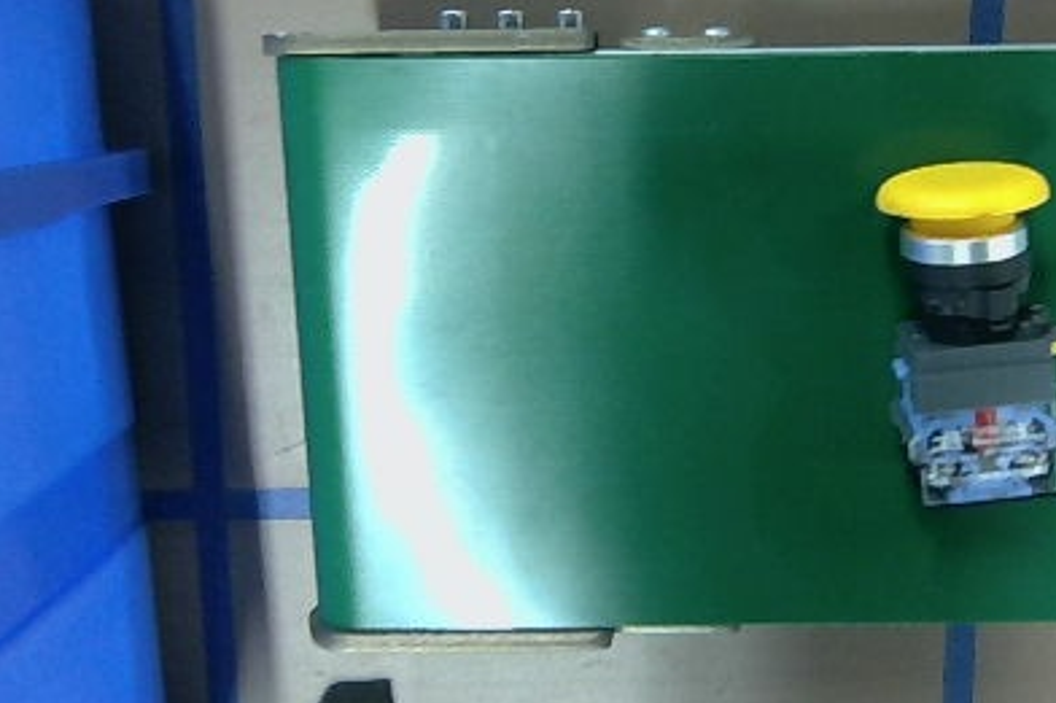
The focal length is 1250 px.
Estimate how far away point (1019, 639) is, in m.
0.41
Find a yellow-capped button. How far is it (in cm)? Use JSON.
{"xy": [963, 197], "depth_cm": 30.0}
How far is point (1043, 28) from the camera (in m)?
0.37
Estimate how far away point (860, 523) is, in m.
0.33
